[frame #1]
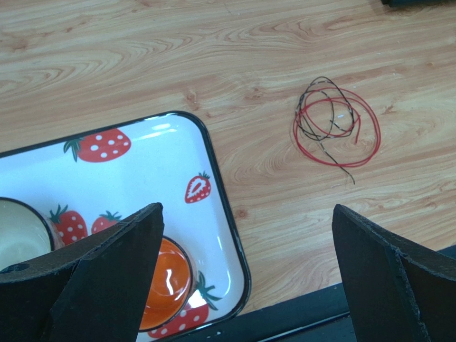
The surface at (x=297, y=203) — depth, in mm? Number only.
396
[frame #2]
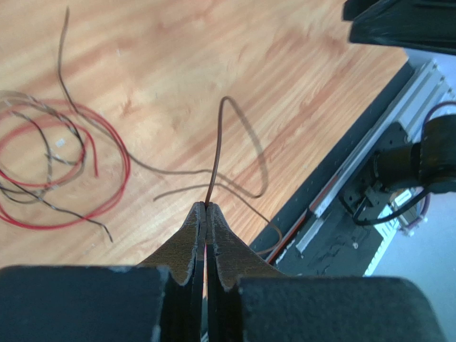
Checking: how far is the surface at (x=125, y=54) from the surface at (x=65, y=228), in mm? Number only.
189
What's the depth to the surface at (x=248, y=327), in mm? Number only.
30
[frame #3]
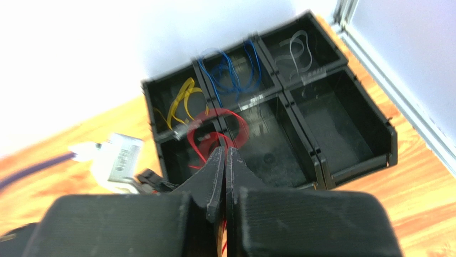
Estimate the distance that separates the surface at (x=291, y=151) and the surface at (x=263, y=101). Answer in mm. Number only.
114
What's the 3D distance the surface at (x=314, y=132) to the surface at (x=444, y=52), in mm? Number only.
238
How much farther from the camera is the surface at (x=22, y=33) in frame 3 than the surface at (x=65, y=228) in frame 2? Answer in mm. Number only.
72
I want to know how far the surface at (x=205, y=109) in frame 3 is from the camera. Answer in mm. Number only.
497
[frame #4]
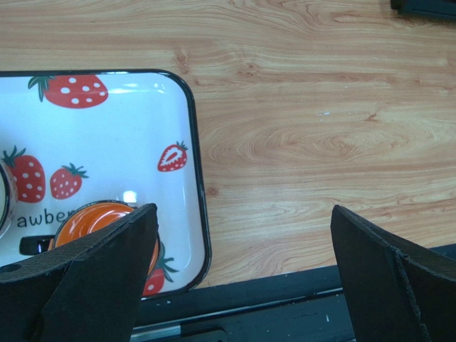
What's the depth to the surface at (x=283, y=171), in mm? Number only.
412
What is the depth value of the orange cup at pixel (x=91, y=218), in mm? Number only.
272
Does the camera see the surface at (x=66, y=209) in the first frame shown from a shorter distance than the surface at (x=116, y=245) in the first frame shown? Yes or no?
no
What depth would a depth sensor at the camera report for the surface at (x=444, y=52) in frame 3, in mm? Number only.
372
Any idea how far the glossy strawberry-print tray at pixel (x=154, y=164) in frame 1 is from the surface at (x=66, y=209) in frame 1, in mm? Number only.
119
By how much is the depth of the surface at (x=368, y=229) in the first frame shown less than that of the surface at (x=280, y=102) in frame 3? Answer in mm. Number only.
293
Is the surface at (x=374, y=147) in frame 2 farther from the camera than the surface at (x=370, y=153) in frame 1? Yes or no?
yes
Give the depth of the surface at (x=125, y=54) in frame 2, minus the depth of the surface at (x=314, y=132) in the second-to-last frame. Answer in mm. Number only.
-112
